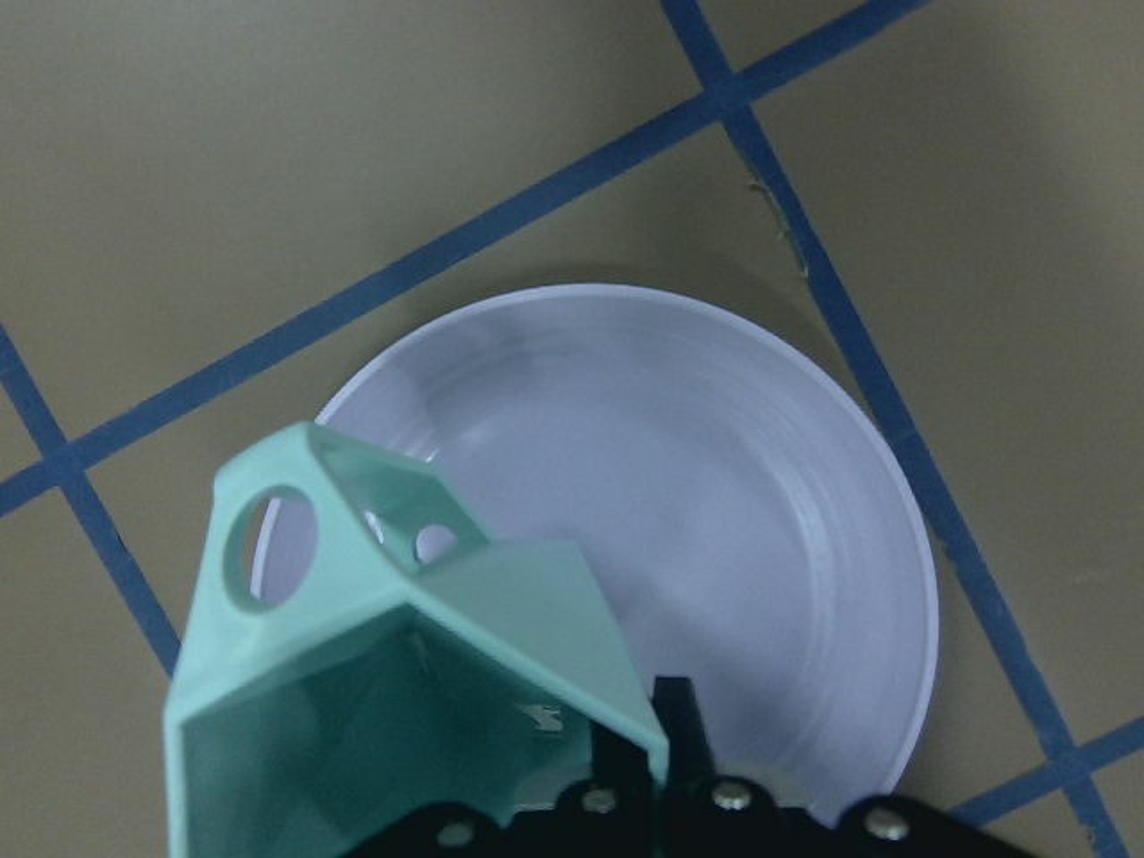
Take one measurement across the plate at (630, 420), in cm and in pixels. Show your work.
True size ≈ 17.5 cm
Edges: (466, 306), (926, 703)
Size in pixels = √((926 - 466)² + (703 - 306)²) = 608 px
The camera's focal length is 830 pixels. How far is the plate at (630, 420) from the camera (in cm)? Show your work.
Distance from the camera = focal length · true size / size in pixels = 830 · 17.5 / 608 = 23.9 cm
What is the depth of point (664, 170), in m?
0.25
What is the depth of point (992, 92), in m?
0.25
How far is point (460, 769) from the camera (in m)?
0.21
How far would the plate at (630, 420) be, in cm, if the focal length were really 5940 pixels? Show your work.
Distance from the camera = focal length · true size / size in pixels = 5940 · 17.5 / 608 = 171.0 cm
